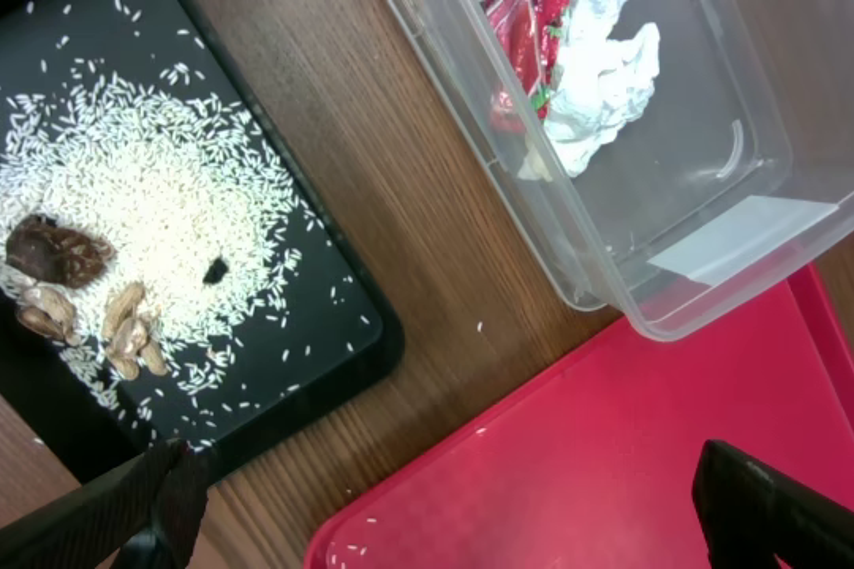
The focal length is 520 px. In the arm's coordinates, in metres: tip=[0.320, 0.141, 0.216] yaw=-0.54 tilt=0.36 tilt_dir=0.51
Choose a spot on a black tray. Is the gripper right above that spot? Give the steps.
Black tray: pixel (92, 440)
Spot straight below the gripper: (380, 289)
Gap right in the image ≈ -0.167 m
Gap up in the image ≈ -0.085 m
Image right, in the arm's axes = (cos(yaw), sin(yaw)) = (cos(-0.54), sin(-0.54)) = (0.858, -0.514)
Image up, in the arm's axes = (-sin(yaw), cos(yaw)) = (0.514, 0.858)
Move = gap right × image right + gap up × image up = -0.167 × (0.858, -0.514) + (-0.085) × (0.514, 0.858) = (-0.187, 0.013) m
New position = tip + move = (0.320, 0.141) + (-0.187, 0.013) = (0.133, 0.154) m
Length of the move = √((-0.187)² + 0.013²) = 0.187 m
Lined up (within 0.02 m)? 0.187 ≥ 0.02, so no
